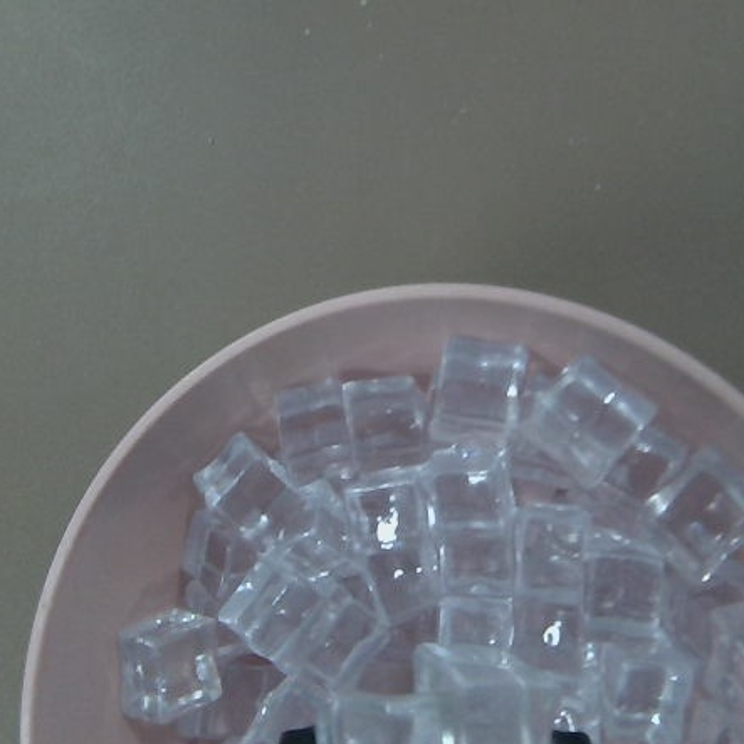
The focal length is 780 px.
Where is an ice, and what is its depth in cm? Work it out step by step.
Location: (168, 650)
Opposite edges: (121, 669), (215, 664)
Apparent span = √((215 - 121)² + (669 - 664)²) = 94 px
True span ≈ 2.5 cm
Depth = focal length · true span / apparent span = 780 · 2.5 / 94 = 20.7 cm
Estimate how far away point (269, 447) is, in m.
0.224
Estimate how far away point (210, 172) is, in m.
0.314
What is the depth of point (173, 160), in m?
0.318
